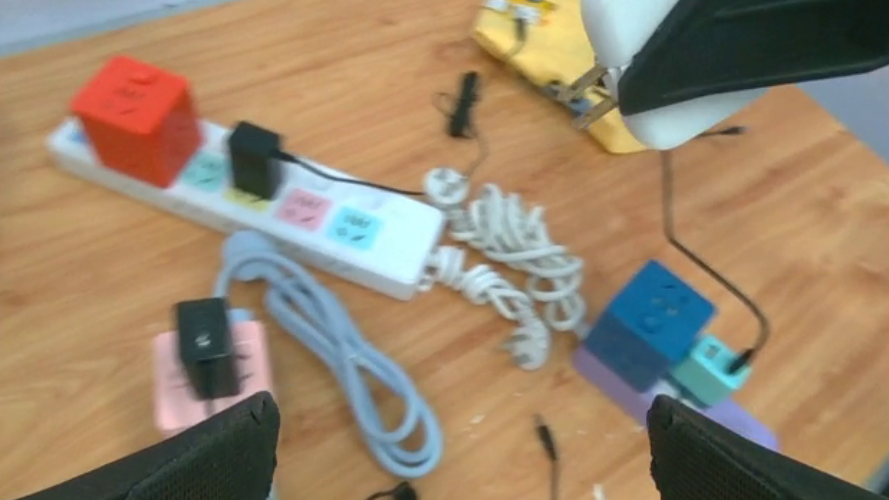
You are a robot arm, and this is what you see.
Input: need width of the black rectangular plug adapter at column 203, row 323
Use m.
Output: Measured across, the black rectangular plug adapter at column 203, row 323 comes to 0.03 m.
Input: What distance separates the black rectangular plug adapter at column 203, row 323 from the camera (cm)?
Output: From where the picture was taken, the black rectangular plug adapter at column 203, row 323 is about 31 cm away.
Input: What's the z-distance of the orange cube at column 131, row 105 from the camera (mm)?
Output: The orange cube at column 131, row 105 is at a depth of 420 mm.
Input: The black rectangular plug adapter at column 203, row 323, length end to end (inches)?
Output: The longest visible dimension of the black rectangular plug adapter at column 203, row 323 is 2 in.
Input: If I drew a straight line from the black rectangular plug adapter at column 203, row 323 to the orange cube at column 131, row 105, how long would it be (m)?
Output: Measured point to point, the black rectangular plug adapter at column 203, row 323 and the orange cube at column 131, row 105 are 0.21 m apart.
